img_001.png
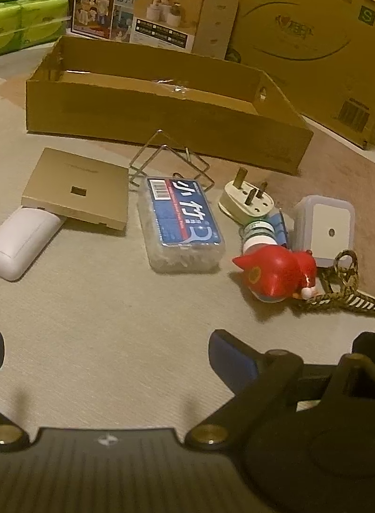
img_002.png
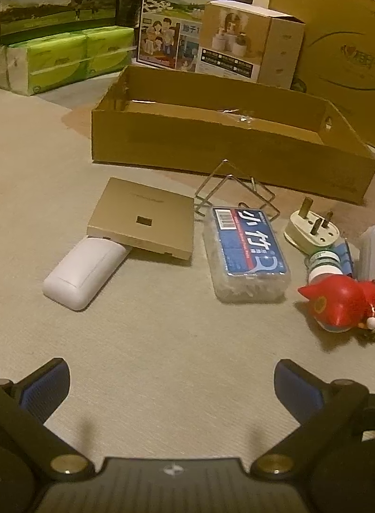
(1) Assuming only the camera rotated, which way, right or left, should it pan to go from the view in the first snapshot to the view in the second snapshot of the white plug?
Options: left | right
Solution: left
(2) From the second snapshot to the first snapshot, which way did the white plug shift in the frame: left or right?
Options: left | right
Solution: left
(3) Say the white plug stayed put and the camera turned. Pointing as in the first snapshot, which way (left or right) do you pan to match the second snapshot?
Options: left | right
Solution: left
